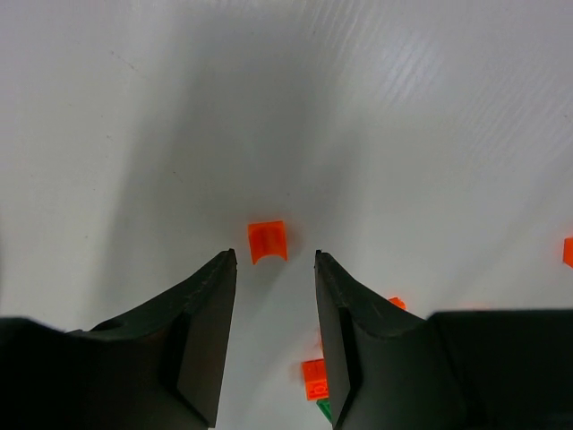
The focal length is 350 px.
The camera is 13.7cm above the table.
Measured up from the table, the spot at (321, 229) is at 0.0cm.
